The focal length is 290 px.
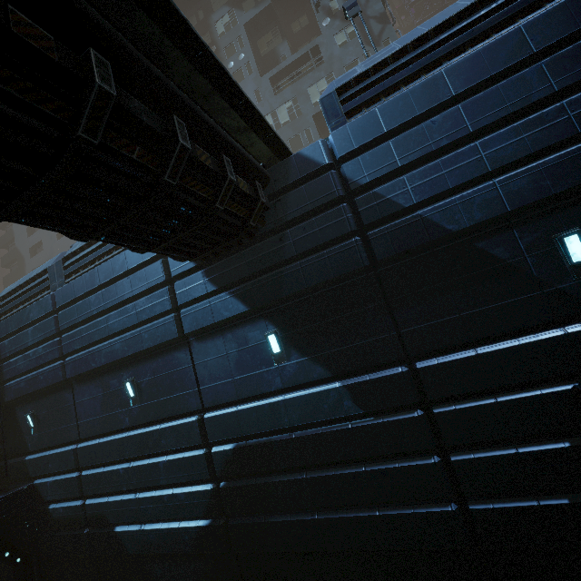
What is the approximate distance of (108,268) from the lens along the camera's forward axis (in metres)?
10.4

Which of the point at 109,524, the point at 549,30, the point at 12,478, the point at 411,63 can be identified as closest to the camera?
the point at 549,30

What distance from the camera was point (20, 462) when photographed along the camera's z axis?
11.9 m

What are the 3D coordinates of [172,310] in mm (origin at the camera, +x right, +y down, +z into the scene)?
(-3756, 648, 9211)

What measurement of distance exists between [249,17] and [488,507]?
36.4 m

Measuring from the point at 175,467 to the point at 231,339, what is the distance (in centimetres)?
422

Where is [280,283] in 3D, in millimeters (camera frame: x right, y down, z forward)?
(-252, -180, 7684)

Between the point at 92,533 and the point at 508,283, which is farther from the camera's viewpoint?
the point at 92,533

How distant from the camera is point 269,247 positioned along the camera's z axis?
7.89 metres

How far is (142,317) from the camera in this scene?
9.61 metres

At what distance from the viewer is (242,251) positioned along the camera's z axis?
830 centimetres

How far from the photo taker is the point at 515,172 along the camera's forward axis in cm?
580

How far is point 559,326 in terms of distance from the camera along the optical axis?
564 cm

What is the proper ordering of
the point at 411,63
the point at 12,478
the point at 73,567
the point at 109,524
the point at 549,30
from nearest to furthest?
the point at 549,30
the point at 411,63
the point at 109,524
the point at 73,567
the point at 12,478

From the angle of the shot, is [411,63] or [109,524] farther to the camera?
[109,524]

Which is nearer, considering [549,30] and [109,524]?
[549,30]

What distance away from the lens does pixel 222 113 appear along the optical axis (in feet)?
20.2

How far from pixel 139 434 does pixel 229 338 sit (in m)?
4.56

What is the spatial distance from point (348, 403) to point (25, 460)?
44.8ft

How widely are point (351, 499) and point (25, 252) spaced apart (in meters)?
49.4

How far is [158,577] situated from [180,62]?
44.5 ft

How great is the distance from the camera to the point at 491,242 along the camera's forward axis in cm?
605

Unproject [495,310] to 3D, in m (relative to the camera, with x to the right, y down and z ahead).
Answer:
(4.20, 0.40, 5.96)
